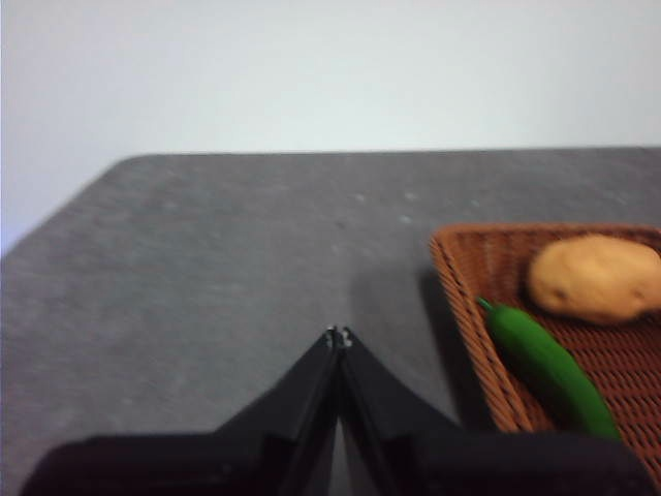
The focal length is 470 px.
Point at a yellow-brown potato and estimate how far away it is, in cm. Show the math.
Position in the image: (595, 278)
Opposite edges: (594, 235), (594, 322)
Span in the image = 322 - 235 = 87 px
Physical span ~ 6.3 cm
Depth = focal length * physical span / span in the image = 470 * 6.3 / 87 = 34.0 cm
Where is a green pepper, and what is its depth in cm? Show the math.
Position in the image: (533, 355)
Opposite edges: (528, 387), (567, 351)
Span in the image = sqrt((567 - 528)**2 + (387 - 351)**2) = 53 px
Physical span ~ 3.1 cm
Depth = focal length * physical span / span in the image = 470 * 3.1 / 53 = 27.5 cm
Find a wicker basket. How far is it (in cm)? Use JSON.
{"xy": [480, 260], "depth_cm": 38.4}
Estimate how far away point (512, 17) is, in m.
0.687
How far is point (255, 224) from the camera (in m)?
0.524
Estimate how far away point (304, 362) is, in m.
0.108
